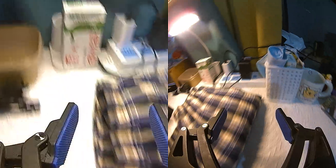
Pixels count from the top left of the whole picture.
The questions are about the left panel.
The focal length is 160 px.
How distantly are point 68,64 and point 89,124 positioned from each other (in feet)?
0.37

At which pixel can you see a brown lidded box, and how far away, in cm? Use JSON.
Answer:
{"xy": [0, 53], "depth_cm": 22.2}

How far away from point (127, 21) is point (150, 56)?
88 mm

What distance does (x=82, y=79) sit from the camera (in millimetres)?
278

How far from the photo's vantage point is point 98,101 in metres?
0.24

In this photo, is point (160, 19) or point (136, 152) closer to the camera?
point (136, 152)

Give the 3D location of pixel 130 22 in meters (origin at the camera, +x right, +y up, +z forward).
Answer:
(0.089, 0.118, 0.277)

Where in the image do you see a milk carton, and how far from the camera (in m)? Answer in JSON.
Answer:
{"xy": [82, 33], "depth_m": 0.239}

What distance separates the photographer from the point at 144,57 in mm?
297

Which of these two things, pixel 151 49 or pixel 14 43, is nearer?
pixel 14 43

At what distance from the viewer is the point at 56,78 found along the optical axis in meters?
0.28

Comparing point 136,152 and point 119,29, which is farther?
point 119,29

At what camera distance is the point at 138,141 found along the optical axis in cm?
16.2

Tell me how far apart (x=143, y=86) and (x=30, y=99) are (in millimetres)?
174

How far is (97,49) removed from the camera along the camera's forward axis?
0.877ft

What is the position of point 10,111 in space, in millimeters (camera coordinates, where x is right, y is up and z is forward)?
(-114, -44, 221)

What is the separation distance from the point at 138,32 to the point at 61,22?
16.2cm

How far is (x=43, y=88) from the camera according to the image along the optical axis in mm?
258

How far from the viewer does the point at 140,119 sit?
176 millimetres
